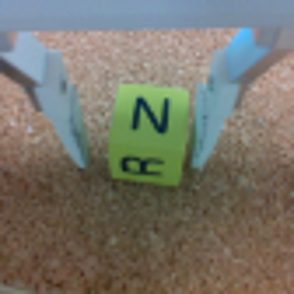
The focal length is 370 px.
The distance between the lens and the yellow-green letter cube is 160 mm.
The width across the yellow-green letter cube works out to 33 mm.
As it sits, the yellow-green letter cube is 40 mm tall.
